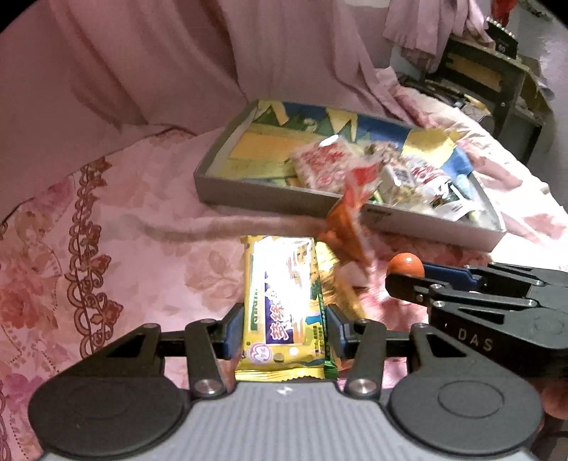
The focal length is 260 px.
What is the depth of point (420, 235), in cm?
25.1
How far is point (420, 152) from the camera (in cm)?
38.9
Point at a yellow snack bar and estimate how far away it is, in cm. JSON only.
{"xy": [283, 328], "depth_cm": 12.9}
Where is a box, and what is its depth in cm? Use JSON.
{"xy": [247, 168], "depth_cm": 31.3}
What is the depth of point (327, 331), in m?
0.127
